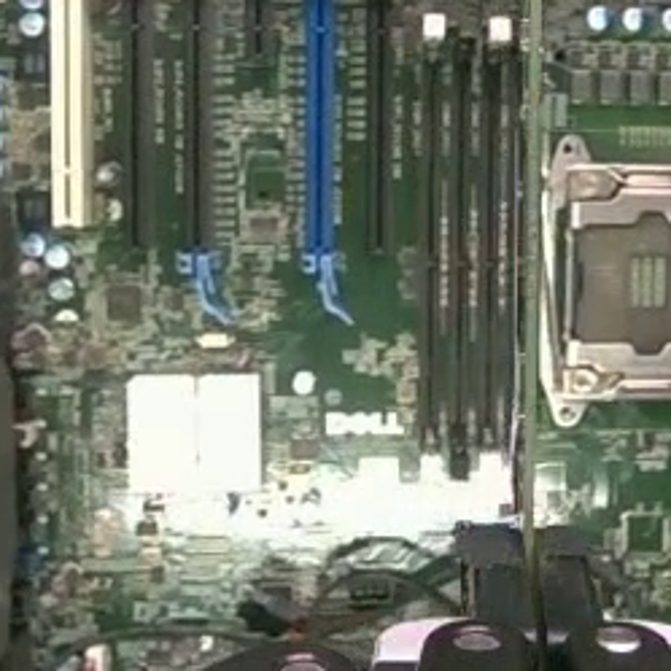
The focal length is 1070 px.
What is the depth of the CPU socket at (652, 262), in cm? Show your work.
True span ≈ 8.3 cm
Edge pixels: (652, 165), (652, 400)
Apparent span = 400 - 165 = 235 px
Depth = focal length · true span / apparent span = 1070 · 8.3 / 235 = 37.8 cm
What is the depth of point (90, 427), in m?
0.367
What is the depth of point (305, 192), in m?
0.358
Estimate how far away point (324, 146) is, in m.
0.360
